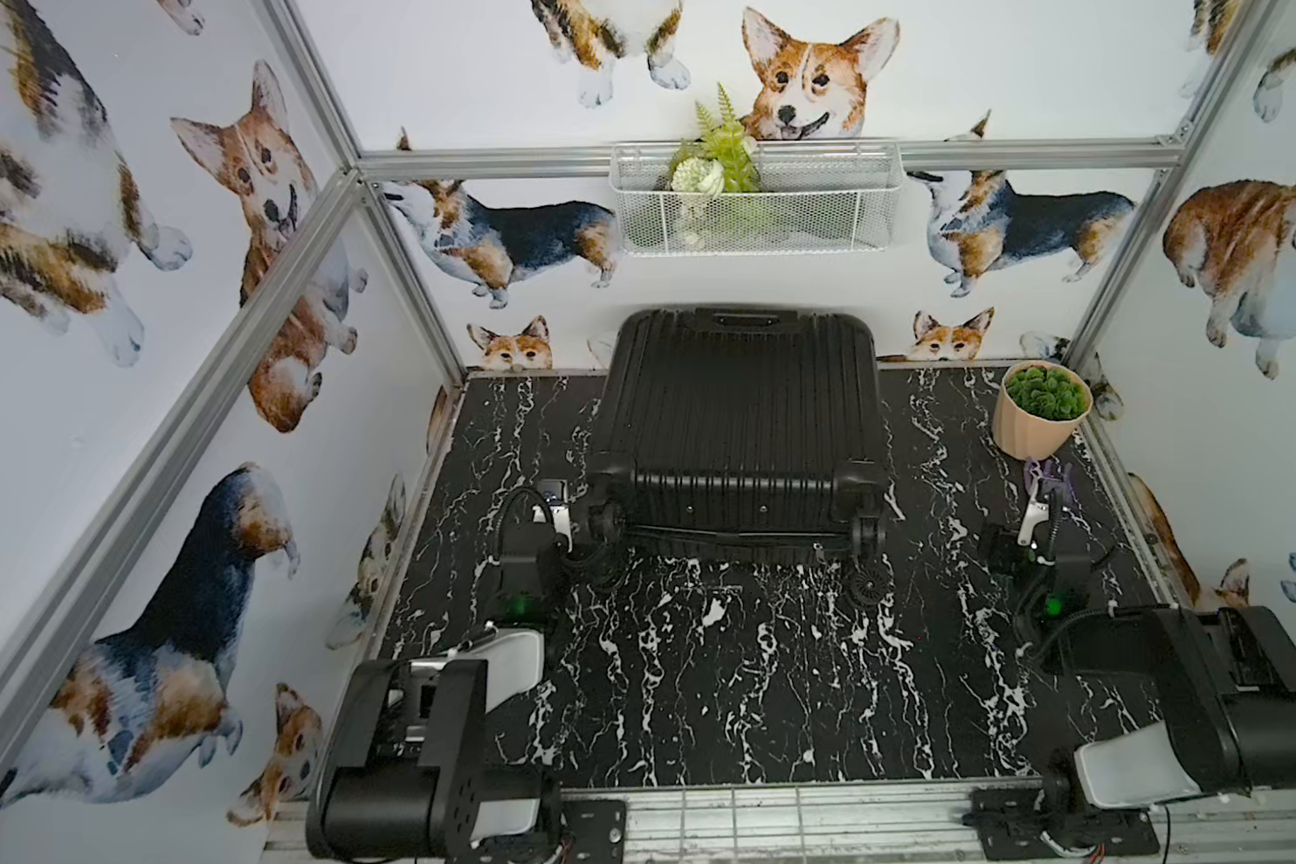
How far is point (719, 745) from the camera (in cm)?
81.9
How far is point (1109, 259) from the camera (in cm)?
112.1
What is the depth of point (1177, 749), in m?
0.49
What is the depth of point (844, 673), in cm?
87.5
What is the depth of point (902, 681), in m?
0.87
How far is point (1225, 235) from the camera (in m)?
0.91
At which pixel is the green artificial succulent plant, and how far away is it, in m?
(1047, 392), 1.047 m
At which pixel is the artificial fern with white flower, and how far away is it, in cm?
(699, 178), 84.4 cm
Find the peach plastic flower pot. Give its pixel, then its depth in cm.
(1024, 436), 103.9 cm
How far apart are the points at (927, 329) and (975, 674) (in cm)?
63.4
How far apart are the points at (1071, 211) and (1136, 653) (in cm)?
74.5
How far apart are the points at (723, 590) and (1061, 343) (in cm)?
82.1
